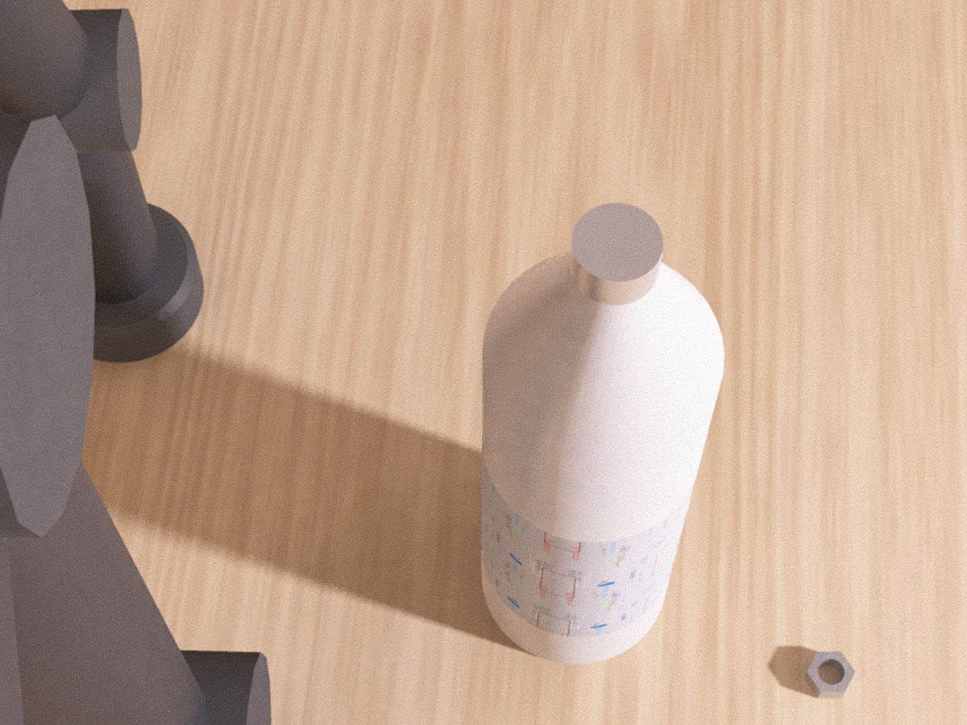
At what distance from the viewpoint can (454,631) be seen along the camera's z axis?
0.87m

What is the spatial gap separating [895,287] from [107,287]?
1.304ft

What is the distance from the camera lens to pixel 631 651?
34.15 inches

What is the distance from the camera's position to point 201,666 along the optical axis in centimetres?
66.7

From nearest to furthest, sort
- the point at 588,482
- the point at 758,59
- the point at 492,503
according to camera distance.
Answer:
the point at 588,482 < the point at 492,503 < the point at 758,59

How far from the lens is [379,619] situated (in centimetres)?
87.4

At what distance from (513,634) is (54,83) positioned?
1.073ft

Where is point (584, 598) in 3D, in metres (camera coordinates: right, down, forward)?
(0.043, 0.099, 0.783)

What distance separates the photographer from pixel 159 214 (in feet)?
3.06

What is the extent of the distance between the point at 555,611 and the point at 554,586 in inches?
1.23

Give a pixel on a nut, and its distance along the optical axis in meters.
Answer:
(836,663), 0.859 meters

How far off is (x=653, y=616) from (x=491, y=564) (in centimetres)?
9.2

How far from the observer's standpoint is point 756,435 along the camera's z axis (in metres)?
0.92

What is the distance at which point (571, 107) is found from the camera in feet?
3.30

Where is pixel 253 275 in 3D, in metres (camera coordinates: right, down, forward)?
(-0.119, -0.045, 0.958)

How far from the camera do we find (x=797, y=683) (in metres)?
0.86

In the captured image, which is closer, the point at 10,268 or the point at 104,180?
the point at 10,268

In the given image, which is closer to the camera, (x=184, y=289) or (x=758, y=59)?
(x=184, y=289)
